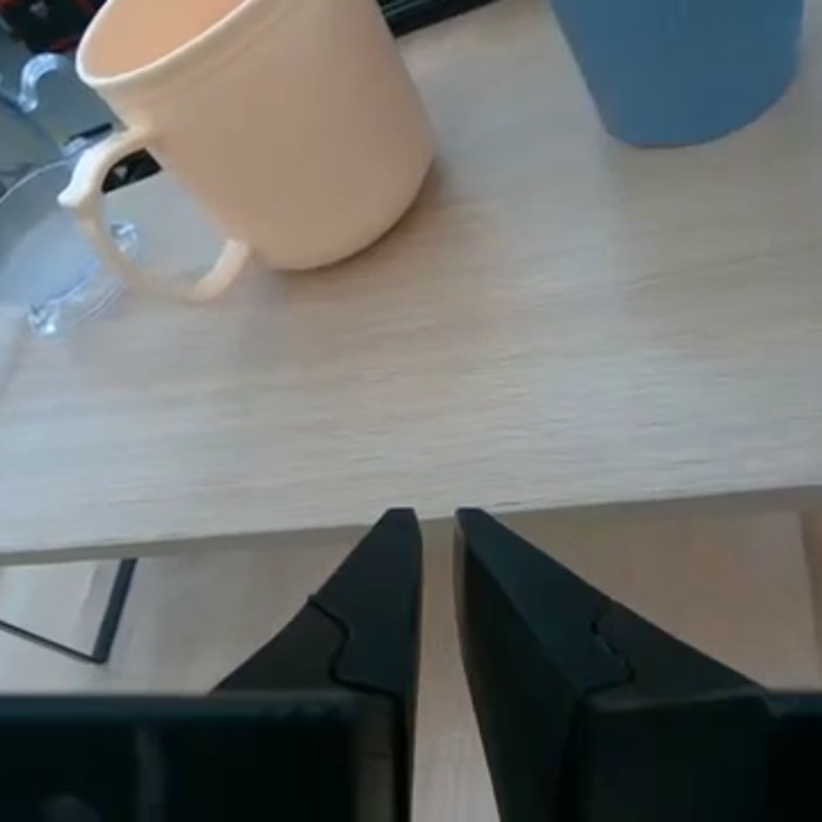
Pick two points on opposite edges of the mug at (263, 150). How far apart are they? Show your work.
True span ≈ 10.8 cm
Opposite edges: (85, 150), (432, 150)
Apparent span = 432 - 85 = 347 px
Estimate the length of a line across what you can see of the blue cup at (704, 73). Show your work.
True span ≈ 5.6 cm
Opposite edges: (583, 73), (793, 73)
Apparent span = 793 - 583 = 210 px
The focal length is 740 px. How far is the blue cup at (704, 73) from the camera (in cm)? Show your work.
Distance from the camera = focal length * true span / apparent span = 740 * 5.6 / 210 = 19.7 cm
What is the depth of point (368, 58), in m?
0.21
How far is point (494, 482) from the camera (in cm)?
18.3
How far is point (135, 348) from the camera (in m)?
0.29
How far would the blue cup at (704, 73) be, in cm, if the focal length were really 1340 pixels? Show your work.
Distance from the camera = focal length * true span / apparent span = 1340 * 5.6 / 210 = 35.7 cm
